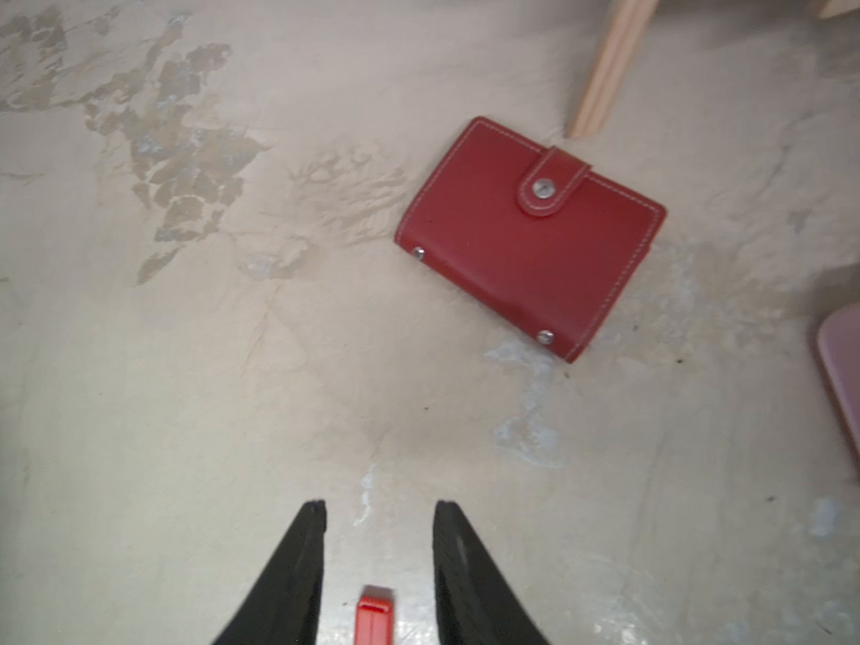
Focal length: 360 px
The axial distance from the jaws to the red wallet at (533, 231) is 11.3 cm.
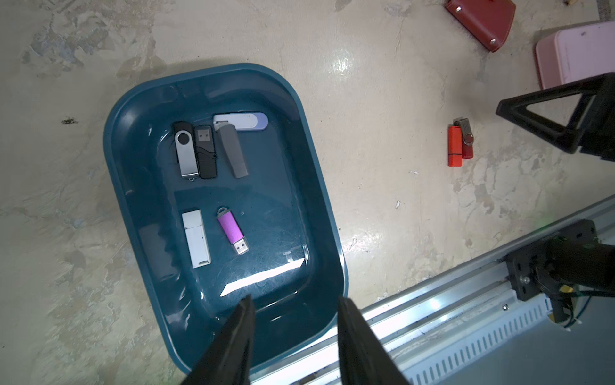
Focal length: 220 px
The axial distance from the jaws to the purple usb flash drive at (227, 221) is 13.2 cm.
